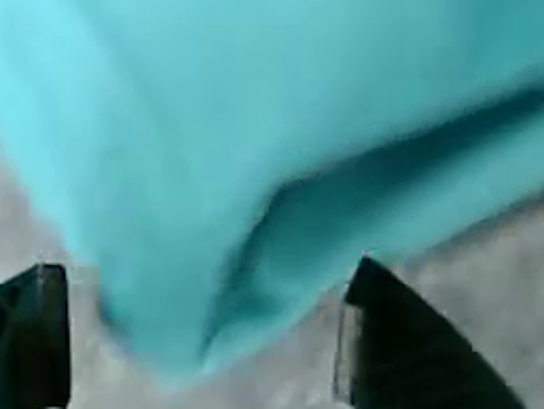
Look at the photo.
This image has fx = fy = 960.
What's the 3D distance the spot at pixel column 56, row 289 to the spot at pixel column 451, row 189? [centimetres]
5.2 cm.
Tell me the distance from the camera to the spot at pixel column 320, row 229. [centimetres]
13.2 cm.
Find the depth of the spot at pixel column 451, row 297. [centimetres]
14.4 cm.
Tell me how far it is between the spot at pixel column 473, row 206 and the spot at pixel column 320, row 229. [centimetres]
1.9 cm.
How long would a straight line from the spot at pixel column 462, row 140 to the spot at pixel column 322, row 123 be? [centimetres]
1.9 cm.
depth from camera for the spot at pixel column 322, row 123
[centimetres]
12.3 cm.
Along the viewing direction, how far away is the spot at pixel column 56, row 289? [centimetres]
12.2 cm.
